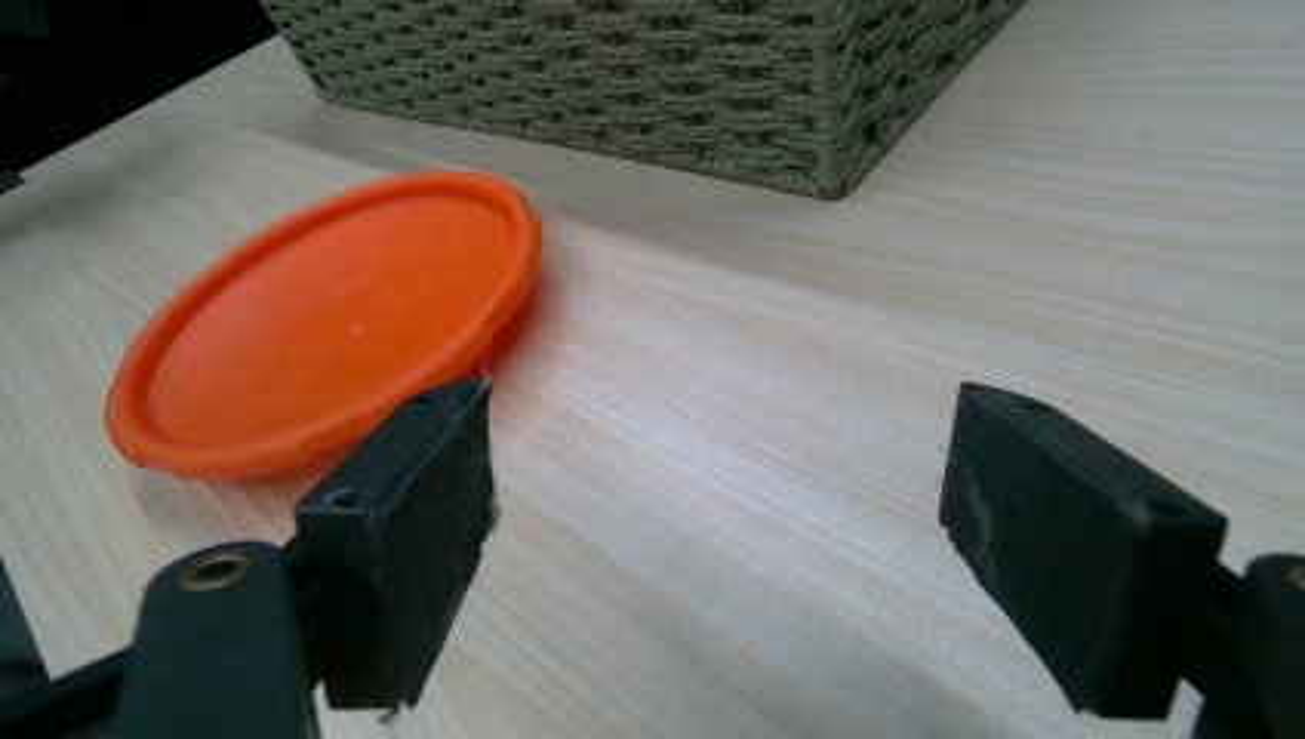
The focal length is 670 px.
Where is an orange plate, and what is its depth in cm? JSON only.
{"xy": [355, 303], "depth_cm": 24.5}
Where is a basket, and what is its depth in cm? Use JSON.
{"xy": [764, 93], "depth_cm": 21.4}
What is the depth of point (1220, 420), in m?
0.141
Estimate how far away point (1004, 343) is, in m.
0.168
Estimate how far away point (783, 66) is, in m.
0.203
